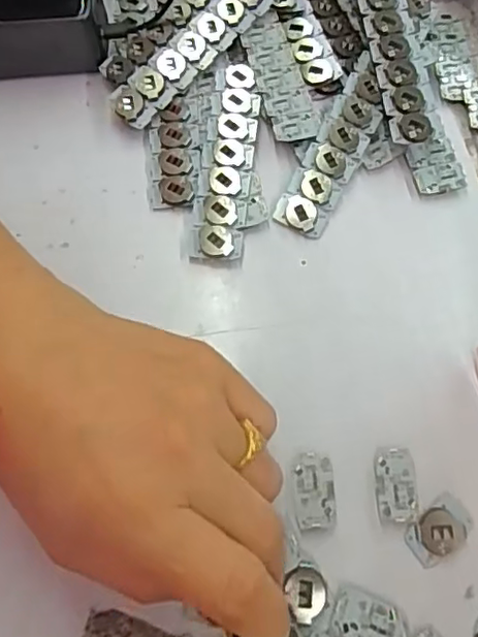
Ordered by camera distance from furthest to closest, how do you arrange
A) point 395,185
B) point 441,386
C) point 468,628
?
point 395,185 > point 441,386 > point 468,628

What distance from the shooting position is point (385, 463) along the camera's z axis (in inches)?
11.76

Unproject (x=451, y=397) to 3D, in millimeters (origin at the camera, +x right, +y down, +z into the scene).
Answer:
(106, 36, 310)

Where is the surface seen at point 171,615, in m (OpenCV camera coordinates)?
(-0.027, 0.118, 0.287)

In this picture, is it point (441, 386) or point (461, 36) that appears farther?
point (461, 36)

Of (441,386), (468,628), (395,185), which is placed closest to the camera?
(468,628)

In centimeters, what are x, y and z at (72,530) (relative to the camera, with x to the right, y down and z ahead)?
(-5.4, 6.5, 22.0)

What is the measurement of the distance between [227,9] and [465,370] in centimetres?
25.6

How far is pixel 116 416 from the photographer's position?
0.213m

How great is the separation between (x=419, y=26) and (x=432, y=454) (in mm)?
249

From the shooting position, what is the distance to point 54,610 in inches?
11.45

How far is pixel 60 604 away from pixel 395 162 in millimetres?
274

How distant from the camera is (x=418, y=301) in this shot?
32.4cm

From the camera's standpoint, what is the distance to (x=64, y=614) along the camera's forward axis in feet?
0.952

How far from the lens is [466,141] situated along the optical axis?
35.2 cm

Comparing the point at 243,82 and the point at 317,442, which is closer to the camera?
the point at 317,442

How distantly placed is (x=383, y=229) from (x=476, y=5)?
0.652 feet

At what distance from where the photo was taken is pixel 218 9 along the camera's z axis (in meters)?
0.355

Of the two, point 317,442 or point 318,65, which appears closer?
point 317,442

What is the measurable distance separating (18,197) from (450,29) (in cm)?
29.8

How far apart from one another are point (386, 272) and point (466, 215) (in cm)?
6.1

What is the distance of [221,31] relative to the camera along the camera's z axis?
0.353m

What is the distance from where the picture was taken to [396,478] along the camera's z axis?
0.973 feet
